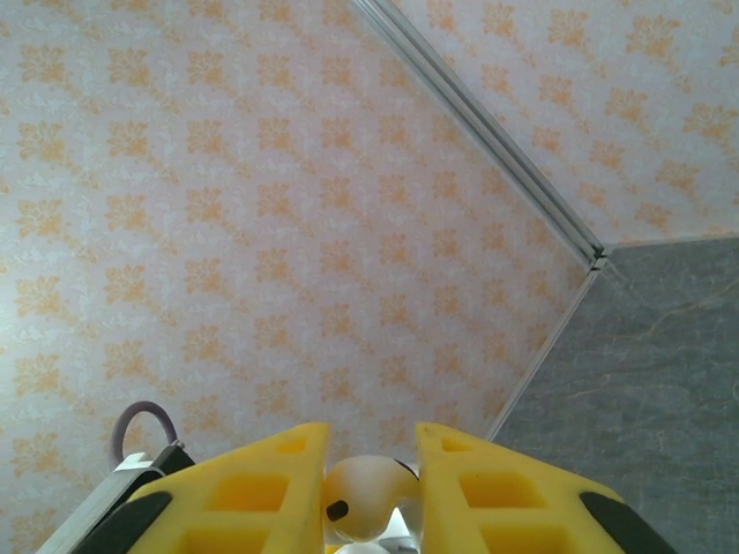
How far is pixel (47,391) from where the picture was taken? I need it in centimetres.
Roughly 54.6 cm
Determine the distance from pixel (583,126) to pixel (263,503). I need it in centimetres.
Roughly 70.4 cm
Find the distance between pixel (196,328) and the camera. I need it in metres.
Roughly 0.609 m
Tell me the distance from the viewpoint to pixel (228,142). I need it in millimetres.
Roughly 631 mm
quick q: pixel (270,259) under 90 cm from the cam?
Yes
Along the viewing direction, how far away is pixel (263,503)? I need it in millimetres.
Roughly 72 mm
